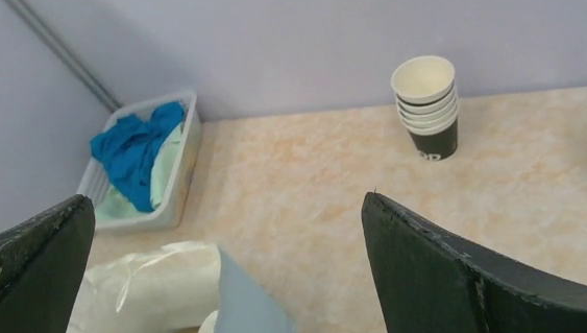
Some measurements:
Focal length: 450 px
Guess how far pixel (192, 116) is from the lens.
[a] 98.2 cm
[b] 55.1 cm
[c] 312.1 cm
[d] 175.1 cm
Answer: a
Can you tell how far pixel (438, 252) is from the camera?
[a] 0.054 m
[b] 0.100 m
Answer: b
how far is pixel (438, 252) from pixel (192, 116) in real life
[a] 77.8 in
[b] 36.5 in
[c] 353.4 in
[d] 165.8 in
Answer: b
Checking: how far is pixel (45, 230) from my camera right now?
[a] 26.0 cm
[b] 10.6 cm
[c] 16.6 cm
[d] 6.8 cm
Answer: b
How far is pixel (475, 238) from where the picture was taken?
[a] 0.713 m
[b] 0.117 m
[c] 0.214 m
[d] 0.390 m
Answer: a
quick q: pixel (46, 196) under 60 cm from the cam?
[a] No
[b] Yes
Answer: a
